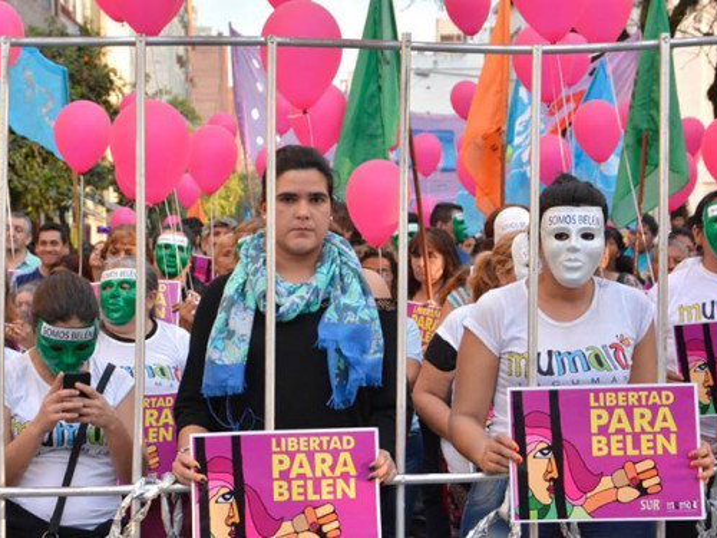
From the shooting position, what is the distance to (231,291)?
4.01m

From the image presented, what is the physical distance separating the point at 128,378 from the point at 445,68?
44993mm

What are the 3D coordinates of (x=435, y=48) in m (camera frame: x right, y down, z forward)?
(0.22, -0.65, 3.90)

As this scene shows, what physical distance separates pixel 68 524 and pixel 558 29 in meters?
2.63

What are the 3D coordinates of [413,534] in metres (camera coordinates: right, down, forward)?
(0.34, 1.65, 8.28)

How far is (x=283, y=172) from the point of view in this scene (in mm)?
4182

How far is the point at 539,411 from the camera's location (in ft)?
12.4

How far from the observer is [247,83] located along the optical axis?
32.0 ft

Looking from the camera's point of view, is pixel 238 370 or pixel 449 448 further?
pixel 449 448

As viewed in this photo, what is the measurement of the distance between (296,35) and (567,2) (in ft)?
4.25

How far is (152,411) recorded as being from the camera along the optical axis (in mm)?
4921

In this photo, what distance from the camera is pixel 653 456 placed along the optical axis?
3795 millimetres

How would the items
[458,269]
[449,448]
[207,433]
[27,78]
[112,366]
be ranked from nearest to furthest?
1. [207,433]
2. [112,366]
3. [449,448]
4. [458,269]
5. [27,78]

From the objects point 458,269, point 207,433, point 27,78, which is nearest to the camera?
point 207,433

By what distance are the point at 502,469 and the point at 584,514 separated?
0.87 ft

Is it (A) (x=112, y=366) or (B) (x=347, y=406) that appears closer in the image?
(B) (x=347, y=406)

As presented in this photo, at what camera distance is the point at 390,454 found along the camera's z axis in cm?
401

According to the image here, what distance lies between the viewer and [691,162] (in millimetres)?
11842

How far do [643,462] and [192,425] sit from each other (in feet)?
4.37

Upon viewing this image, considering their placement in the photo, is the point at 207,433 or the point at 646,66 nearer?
the point at 207,433

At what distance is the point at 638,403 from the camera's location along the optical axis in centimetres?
378

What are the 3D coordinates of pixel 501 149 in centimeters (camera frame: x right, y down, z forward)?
(104, -87, 977)

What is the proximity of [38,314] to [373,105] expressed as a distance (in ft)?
11.0
